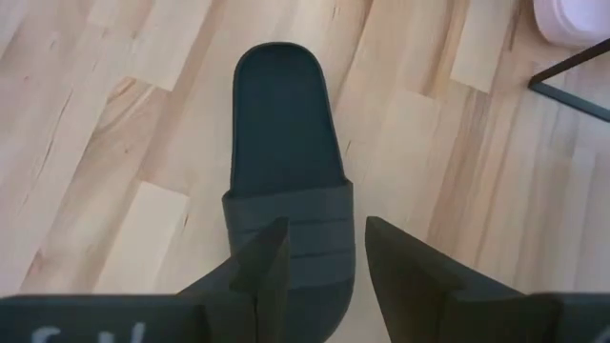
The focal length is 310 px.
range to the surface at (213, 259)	9.8 in
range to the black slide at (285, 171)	9.1 in
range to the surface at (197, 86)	10.6 in
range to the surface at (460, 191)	10.9 in
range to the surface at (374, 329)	10.0 in
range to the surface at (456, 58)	11.6 in
